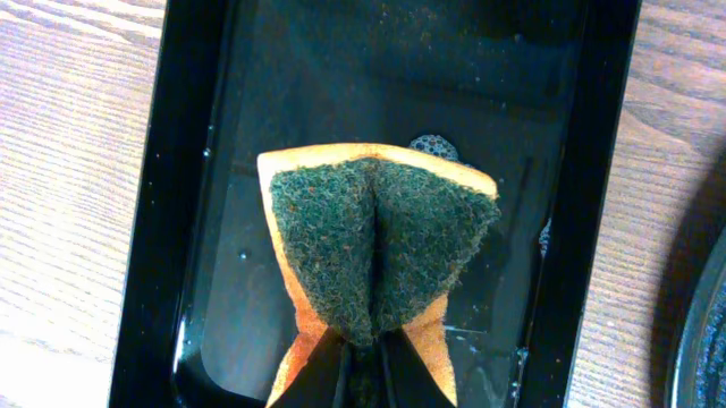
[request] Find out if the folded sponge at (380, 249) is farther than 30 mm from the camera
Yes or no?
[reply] yes
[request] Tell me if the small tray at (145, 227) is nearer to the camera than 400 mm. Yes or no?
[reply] yes
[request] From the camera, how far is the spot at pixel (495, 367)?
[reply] approx. 172 mm
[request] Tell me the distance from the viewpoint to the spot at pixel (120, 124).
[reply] approx. 211 mm
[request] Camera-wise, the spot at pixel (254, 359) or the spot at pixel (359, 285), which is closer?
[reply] the spot at pixel (359, 285)
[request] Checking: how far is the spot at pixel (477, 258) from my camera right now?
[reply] approx. 173 mm
